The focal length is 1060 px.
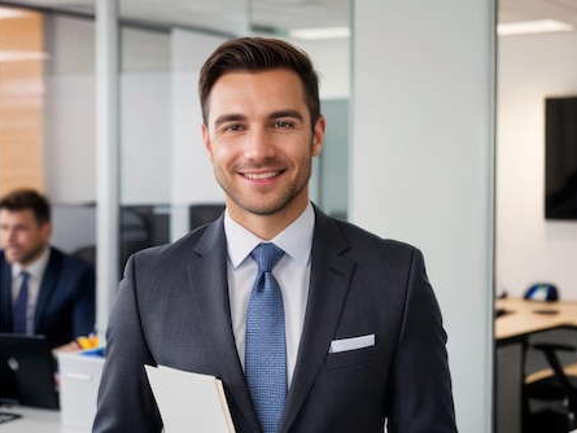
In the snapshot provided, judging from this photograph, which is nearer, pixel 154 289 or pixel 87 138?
pixel 154 289

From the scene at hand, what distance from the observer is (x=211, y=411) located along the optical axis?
1662 mm

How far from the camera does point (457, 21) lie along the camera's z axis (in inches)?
145

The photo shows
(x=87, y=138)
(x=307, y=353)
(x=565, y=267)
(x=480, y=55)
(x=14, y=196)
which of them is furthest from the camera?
(x=565, y=267)

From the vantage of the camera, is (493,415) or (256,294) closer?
(256,294)

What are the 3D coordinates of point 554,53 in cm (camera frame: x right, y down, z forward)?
(212, -130, 837)

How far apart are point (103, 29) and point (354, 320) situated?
129 inches

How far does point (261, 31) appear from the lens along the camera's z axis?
14.3 feet

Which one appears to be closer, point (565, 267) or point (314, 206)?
point (314, 206)

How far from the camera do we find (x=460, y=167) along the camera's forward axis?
368 cm

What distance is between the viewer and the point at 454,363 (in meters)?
3.72

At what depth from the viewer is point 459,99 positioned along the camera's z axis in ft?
12.1

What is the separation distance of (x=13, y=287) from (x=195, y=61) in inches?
56.6

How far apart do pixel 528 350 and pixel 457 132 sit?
242 centimetres

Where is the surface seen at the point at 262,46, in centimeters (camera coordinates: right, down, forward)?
(-4, -28, 177)

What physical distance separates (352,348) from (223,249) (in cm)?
29

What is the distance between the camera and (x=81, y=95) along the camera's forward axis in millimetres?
7092

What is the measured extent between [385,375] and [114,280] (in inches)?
127

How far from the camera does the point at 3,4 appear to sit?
23.2ft

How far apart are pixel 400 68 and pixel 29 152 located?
4.27 m

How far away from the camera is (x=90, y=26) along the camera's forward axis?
7172mm

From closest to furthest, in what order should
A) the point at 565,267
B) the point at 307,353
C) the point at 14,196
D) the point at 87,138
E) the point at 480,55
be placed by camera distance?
the point at 307,353, the point at 480,55, the point at 14,196, the point at 87,138, the point at 565,267

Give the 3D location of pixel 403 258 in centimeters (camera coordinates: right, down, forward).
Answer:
(21, 8, 189)
